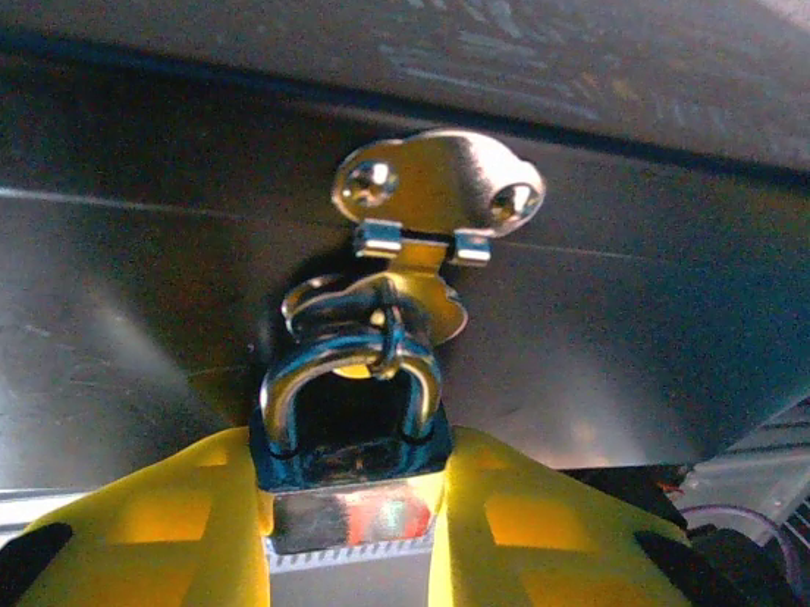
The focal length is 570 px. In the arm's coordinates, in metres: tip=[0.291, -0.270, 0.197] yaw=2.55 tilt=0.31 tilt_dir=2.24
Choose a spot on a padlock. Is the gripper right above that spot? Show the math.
Padlock: pixel (341, 516)
Going straight down, the gripper lands at: (348, 464)
Offset right in the image ~ -0.003 m
Offset up in the image ~ -0.002 m
Image right, in the arm's axes = (cos(yaw), sin(yaw)) = (cos(2.55), sin(2.55)) = (-0.830, 0.558)
Image up, in the arm's axes = (-sin(yaw), cos(yaw)) = (-0.558, -0.830)
Move = offset right * image right + offset up * image up = -0.003 * (-0.830, 0.558) + (-0.002) * (-0.558, -0.830) = (0.004, 0.000) m
New position = tip + move = (0.291, -0.270) + (0.004, 0.000) = (0.295, -0.270) m
Length of the move = sqrt(0.004**2 + 0.000**2) = 0.004 m
Lined up (within 0.02 m)? 0.004 < 0.02, so yes
